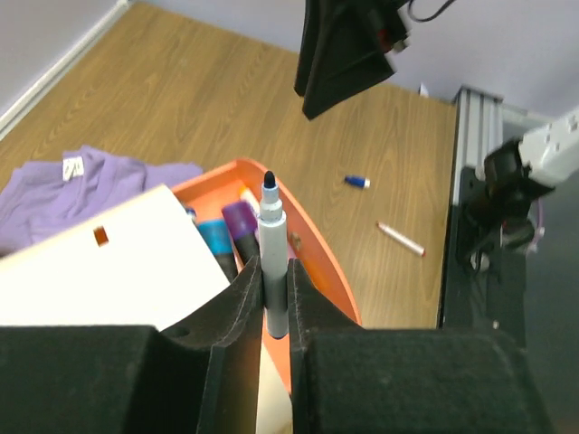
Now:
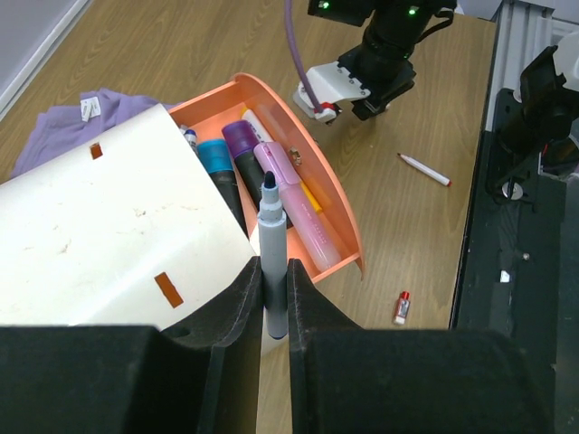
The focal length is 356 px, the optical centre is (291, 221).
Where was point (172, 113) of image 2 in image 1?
[176, 193]
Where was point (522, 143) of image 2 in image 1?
[487, 218]
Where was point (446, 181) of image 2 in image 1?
[420, 251]
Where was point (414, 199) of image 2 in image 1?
[392, 268]
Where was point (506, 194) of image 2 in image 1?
[474, 265]
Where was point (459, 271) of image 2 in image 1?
hidden
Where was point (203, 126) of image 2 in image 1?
[201, 203]
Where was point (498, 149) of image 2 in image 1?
[466, 222]
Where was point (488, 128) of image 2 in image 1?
[456, 202]
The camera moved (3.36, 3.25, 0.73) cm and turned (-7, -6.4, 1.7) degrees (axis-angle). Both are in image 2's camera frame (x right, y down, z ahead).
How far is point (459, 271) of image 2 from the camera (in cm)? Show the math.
Match in image 1: hidden, so can't triangulate
Depth by eye ≈ 47.3 cm
